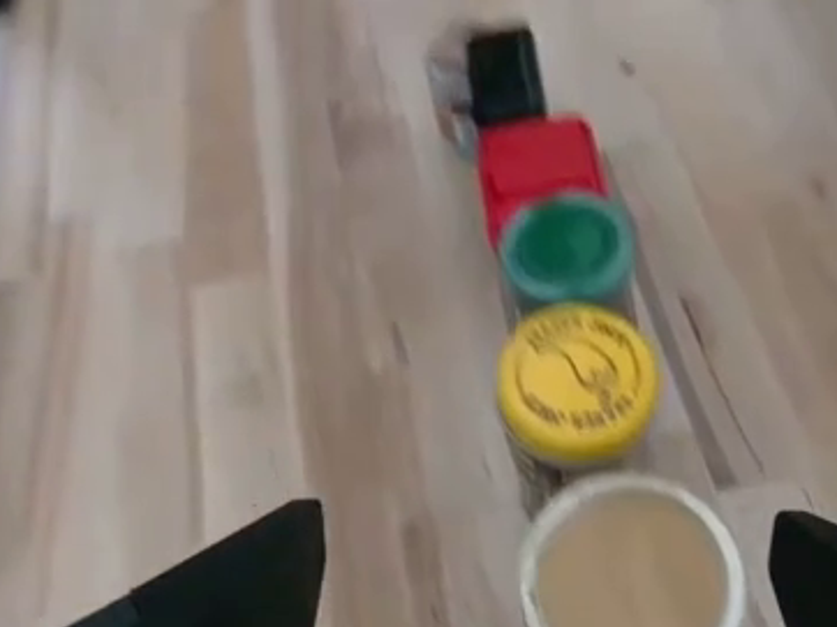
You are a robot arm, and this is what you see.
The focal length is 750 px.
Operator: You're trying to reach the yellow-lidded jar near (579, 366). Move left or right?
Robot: Right
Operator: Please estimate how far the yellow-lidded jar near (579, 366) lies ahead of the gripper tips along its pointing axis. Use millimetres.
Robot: ~118 millimetres
